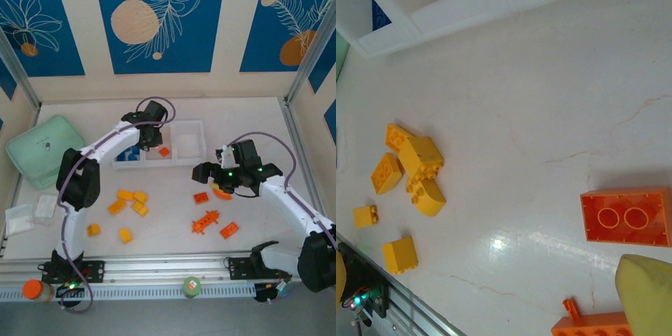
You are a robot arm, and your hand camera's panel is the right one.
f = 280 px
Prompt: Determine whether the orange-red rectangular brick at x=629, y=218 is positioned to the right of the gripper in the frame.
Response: Yes.

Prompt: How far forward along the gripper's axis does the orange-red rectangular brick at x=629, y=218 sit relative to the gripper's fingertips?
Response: 6.6 centimeters more.

